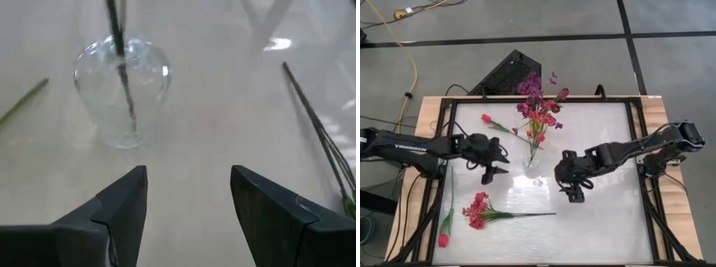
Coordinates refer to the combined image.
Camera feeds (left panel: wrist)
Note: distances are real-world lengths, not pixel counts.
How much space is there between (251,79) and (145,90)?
193mm

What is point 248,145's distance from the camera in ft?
0.859

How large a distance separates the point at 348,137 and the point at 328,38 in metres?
0.187

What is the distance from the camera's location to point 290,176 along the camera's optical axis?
253 millimetres

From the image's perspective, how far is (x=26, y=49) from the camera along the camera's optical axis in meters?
0.268

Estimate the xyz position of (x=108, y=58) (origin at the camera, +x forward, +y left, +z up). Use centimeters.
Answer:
(16.2, 4.7, 5.1)

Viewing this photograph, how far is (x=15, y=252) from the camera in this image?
35 mm

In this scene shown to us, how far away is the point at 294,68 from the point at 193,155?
20.9cm

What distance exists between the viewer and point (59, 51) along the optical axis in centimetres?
27.6

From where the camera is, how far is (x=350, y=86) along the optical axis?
1.124 feet

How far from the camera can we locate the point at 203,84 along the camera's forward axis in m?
0.294

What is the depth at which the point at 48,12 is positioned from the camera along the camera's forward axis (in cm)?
30.4

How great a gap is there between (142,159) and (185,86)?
106mm

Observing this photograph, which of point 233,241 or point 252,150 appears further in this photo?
point 252,150

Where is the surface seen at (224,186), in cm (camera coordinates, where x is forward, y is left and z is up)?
(23.3, -4.4, -5.1)

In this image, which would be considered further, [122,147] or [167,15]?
[167,15]

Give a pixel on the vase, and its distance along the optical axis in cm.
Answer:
(122, 88), 16.2 cm

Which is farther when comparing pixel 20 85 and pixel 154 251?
pixel 20 85
